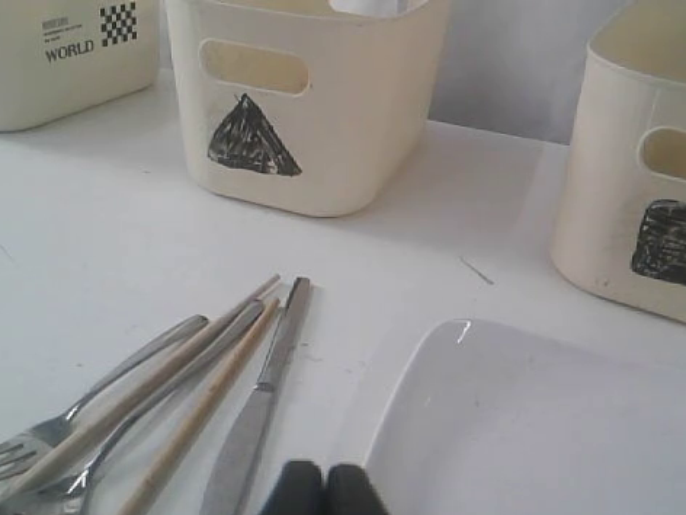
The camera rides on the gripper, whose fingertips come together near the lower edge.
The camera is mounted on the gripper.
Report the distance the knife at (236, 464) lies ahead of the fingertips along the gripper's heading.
To be level with the knife at (236, 464), the gripper must still advance 20.3cm.
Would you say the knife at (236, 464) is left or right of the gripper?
With the gripper as reference, the knife at (236, 464) sits to the left.
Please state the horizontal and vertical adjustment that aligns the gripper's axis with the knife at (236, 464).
The in-plane displacement from the gripper axis to the knife at (236, 464) amounts to 4.0cm to the left and 11.8cm down.
